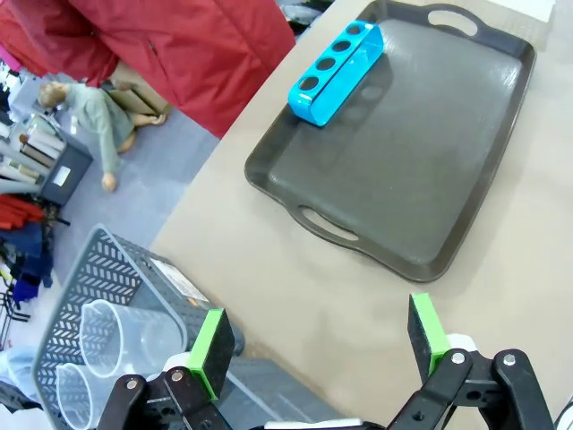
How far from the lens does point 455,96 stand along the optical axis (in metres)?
0.373

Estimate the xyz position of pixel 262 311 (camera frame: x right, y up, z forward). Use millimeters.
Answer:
(-32, -112, 390)

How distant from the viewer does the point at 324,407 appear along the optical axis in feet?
1.014

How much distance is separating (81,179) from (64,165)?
0.226 m

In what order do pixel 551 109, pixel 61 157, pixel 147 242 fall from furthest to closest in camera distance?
pixel 61 157 → pixel 147 242 → pixel 551 109

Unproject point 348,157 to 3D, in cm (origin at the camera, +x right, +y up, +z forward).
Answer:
(7.6, 8.0, 40.5)

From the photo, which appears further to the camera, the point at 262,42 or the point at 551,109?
the point at 262,42

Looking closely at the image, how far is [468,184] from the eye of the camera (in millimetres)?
336

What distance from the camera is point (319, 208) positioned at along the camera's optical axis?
0.400 meters

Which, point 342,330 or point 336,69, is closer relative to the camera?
point 342,330

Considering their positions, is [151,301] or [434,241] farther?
[151,301]

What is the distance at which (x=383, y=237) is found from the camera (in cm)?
35.8

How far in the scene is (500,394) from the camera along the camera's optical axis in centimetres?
7.6

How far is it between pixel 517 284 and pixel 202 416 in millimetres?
343

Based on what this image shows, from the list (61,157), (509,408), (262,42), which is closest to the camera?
(509,408)

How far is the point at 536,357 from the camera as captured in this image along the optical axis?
9.91 inches

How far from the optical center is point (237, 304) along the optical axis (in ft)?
1.333

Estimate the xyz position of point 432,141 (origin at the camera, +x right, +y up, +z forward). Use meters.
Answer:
(0.178, 0.098, 0.368)

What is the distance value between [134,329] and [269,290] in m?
0.170

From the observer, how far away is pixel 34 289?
2.155 m

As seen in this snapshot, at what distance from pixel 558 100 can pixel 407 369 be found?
1.335ft

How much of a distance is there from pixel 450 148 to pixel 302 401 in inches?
13.03

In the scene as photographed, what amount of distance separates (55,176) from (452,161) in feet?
9.011
